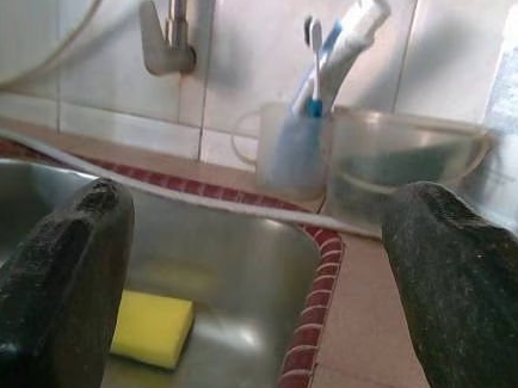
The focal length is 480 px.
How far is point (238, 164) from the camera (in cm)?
51.7
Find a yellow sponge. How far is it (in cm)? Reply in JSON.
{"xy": [154, 324], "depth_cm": 45.9}
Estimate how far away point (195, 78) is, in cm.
51.2
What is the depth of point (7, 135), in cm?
52.6
